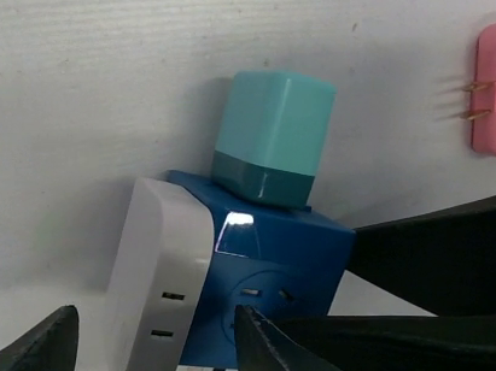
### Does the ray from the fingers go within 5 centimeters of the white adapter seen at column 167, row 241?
yep

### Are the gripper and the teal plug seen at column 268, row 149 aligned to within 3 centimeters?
nope

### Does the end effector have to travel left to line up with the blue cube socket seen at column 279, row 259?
nope

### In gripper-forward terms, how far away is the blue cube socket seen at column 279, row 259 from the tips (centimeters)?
1.8 centimeters

